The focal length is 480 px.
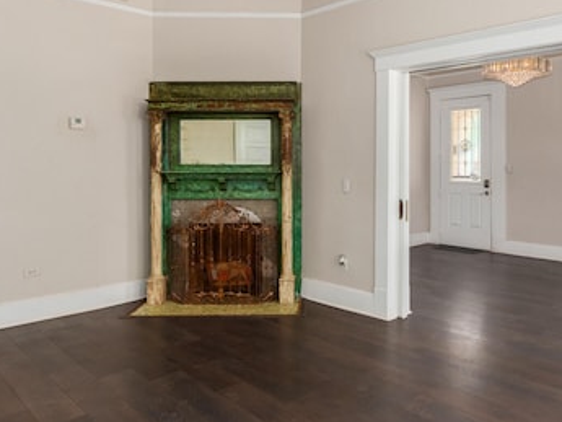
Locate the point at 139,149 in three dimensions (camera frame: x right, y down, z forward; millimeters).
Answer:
(-1338, -618, 4740)

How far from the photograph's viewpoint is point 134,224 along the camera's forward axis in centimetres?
480

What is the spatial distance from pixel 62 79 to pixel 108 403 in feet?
9.03

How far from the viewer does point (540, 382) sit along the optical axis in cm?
287

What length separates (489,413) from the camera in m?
2.57

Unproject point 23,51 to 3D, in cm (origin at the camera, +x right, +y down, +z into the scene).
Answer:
(-208, -132, 404)

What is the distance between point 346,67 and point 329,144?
2.37 feet

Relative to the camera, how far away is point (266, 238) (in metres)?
4.60

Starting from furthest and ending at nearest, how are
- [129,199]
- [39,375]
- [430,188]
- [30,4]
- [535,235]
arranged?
[430,188], [535,235], [129,199], [30,4], [39,375]

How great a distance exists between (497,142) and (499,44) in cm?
412

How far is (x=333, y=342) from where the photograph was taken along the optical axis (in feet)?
11.8

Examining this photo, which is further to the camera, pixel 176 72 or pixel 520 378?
pixel 176 72

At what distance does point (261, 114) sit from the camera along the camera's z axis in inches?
178

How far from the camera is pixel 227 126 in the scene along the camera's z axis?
14.9ft

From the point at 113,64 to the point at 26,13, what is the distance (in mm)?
763

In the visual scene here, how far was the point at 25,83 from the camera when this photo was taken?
161 inches

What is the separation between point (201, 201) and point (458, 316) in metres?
2.55

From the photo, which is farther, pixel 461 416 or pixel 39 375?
pixel 39 375

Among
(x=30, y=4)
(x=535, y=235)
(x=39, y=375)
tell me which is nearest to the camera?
(x=39, y=375)

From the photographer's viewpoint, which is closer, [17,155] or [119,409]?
[119,409]

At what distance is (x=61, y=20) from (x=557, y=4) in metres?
3.92

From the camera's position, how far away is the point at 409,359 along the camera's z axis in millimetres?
3283

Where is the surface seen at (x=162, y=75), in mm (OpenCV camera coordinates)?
(-1140, -1335, 4705)
